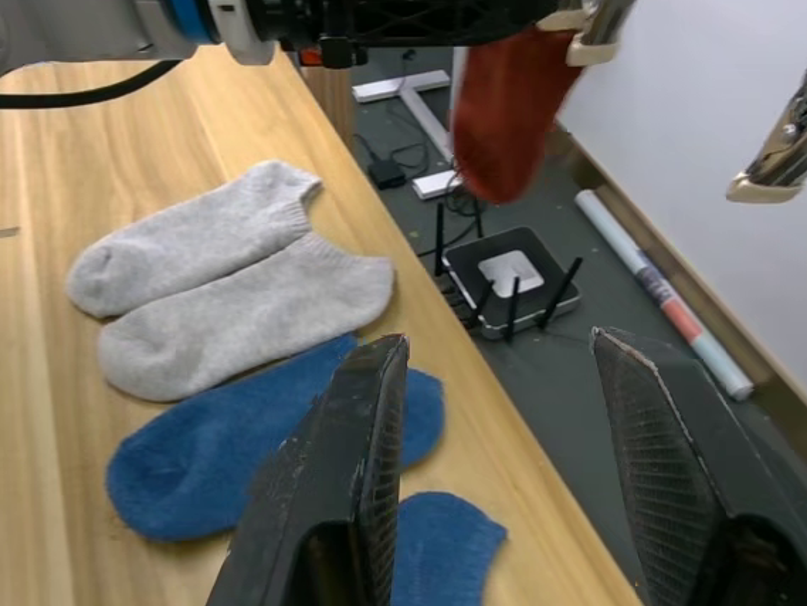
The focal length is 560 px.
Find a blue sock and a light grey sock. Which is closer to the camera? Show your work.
Blue sock: at (180, 474), depth ≈ 28.7 cm
Light grey sock: at (206, 237), depth ≈ 39.6 cm
Comparison: 28.7 < 39.6
Closer to the camera: blue sock
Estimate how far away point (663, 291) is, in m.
1.213
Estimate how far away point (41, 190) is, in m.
0.427
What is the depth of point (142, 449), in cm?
29.1
